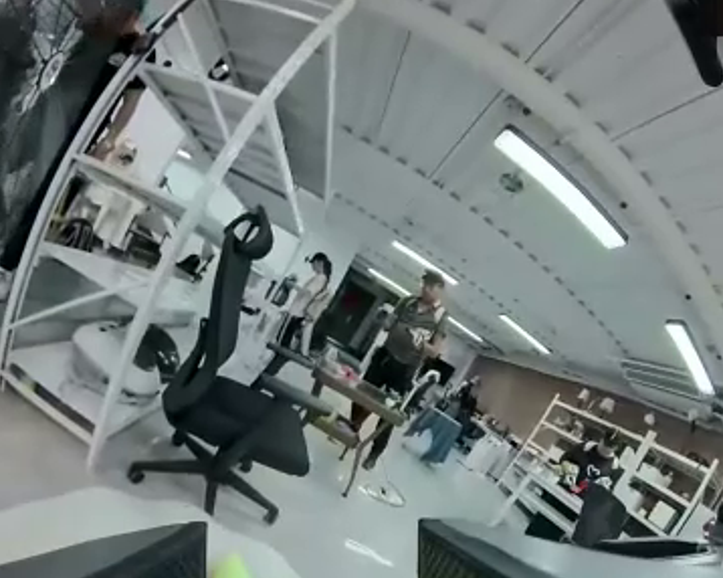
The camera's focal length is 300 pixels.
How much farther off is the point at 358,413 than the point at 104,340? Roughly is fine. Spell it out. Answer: One hundred twenty-five centimetres.
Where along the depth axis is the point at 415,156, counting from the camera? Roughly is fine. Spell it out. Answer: Three hundred sixty-two centimetres.
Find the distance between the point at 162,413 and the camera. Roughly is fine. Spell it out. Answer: One hundred forty centimetres.
